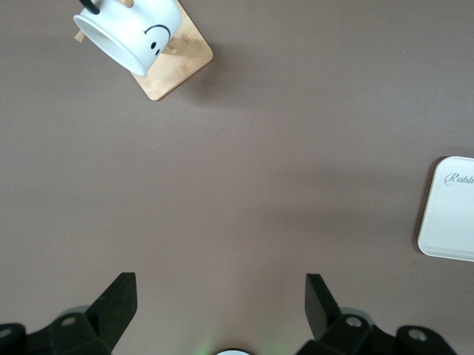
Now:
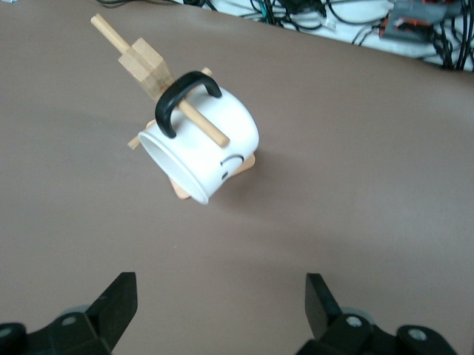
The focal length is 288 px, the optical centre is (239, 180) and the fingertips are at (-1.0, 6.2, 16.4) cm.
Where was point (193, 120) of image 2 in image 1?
out of view
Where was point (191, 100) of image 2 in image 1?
out of view
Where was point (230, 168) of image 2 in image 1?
[158, 39]
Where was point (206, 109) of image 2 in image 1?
out of view
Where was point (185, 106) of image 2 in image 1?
out of view
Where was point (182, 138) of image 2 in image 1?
[106, 13]
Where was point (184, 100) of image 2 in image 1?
out of view
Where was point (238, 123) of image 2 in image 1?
out of view
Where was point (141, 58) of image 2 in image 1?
out of view
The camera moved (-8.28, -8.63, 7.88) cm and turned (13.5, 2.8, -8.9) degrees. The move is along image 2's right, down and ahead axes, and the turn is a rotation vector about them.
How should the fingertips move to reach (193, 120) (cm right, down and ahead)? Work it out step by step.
Same point in image 1: out of view, so can't triangulate
Depth by eye: about 22.0 cm
Right of the camera = (x - centre x) * depth / focal length = (193 - 239) * 22.0 / 288 = -3.5 cm
Down from the camera = (y - centre y) * depth / focal length = (120 - 180) * 22.0 / 288 = -4.6 cm
From the fingertips = (right, down, depth) - fingertips = (-3.5, -4.6, 22.0) - (-1.0, 6.2, 16.4) = (-2.5, -10.8, 5.6) cm
Between the fingers? no
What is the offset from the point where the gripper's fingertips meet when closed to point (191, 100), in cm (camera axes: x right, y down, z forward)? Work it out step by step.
Same point in image 1: out of view, so can't triangulate
Depth by eye: about 25.4 cm
Right of the camera = (x - centre x) * depth / focal length = (191 - 239) * 25.4 / 288 = -4.2 cm
Down from the camera = (y - centre y) * depth / focal length = (100 - 180) * 25.4 / 288 = -7.1 cm
From the fingertips = (right, down, depth) - fingertips = (-4.2, -7.1, 25.4) - (-1.0, 6.2, 16.4) = (-3.2, -13.3, 9.0) cm
Between the fingers? no
